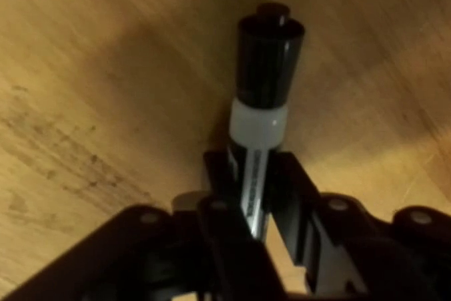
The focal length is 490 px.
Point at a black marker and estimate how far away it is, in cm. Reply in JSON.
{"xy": [268, 65], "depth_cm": 13.5}
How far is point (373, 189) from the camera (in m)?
0.189
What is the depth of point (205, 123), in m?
0.166
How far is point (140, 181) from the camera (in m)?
0.178
